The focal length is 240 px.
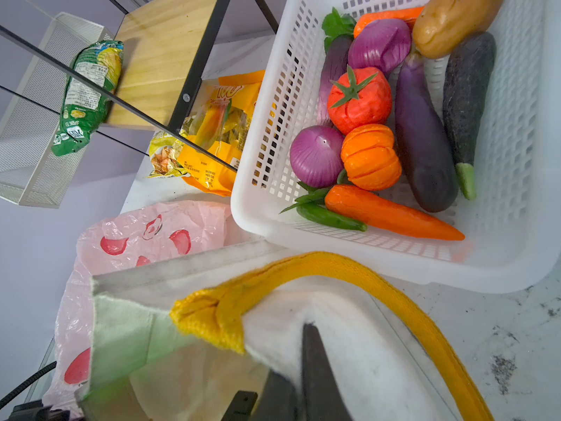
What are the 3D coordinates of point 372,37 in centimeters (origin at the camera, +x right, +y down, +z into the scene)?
(10.8, -18.9, 26.2)

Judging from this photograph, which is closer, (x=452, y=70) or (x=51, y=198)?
(x=452, y=70)

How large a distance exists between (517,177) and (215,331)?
0.21 meters

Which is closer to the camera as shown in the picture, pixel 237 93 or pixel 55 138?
pixel 237 93

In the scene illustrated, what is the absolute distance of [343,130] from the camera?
28.0cm

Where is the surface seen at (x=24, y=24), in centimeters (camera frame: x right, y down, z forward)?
(-48.2, -33.0, 47.3)

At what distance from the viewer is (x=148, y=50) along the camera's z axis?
32.3cm

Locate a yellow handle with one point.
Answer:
(381, 283)

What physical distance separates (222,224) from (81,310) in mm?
284

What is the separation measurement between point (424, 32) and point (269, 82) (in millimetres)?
183

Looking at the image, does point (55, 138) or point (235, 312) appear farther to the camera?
point (55, 138)

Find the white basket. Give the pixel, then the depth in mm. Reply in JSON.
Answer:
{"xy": [511, 255], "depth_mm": 133}

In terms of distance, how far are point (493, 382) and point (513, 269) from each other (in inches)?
5.25

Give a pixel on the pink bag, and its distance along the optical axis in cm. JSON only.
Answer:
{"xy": [140, 237], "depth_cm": 44.2}

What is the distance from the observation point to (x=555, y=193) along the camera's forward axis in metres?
0.13

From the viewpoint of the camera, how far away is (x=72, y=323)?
419 millimetres

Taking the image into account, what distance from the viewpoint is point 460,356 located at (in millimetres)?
209

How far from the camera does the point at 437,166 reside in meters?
0.21

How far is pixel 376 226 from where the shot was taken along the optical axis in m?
0.25

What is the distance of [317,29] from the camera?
0.33m
